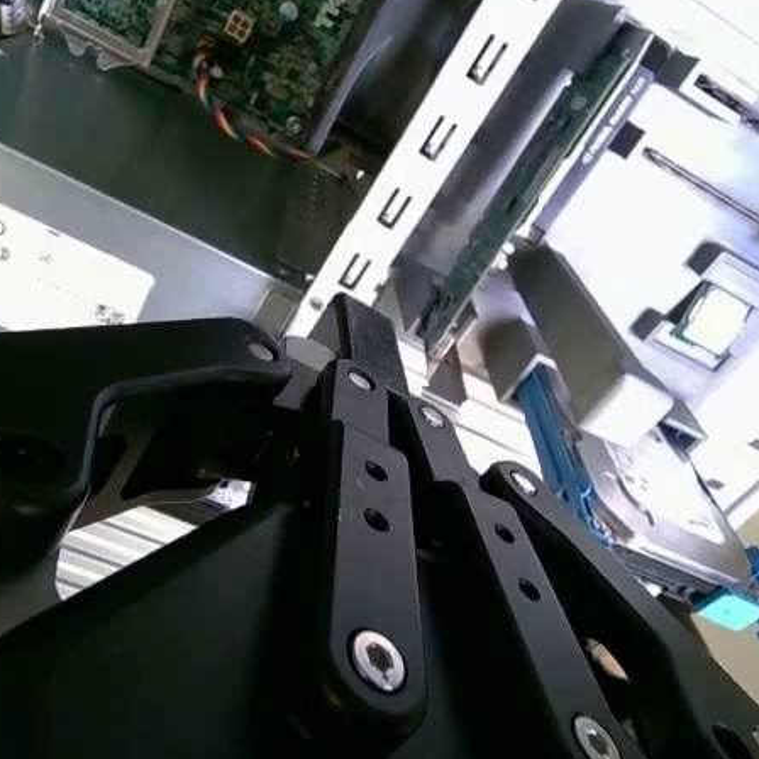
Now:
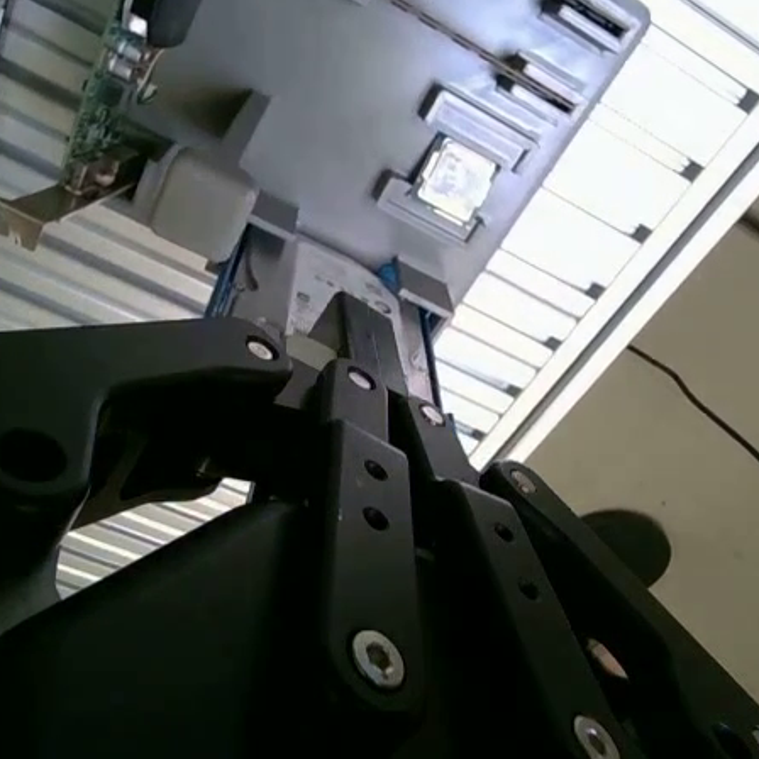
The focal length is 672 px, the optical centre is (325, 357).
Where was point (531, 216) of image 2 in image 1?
out of view
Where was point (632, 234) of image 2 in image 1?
out of view
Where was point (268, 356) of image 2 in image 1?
on the gripper
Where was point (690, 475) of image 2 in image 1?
hidden
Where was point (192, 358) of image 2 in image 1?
on the gripper
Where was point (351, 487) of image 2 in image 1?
on the gripper
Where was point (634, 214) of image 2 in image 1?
out of view
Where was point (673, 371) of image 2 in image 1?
hidden
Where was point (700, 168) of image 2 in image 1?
out of view
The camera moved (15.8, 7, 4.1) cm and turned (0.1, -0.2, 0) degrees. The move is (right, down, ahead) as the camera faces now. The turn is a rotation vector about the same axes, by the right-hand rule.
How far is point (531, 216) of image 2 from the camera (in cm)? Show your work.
In image 1: out of view, so can't triangulate
Depth ≈ 36.2 cm
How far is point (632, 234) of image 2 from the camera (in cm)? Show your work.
In image 1: out of view, so can't triangulate
Depth ≈ 36.9 cm
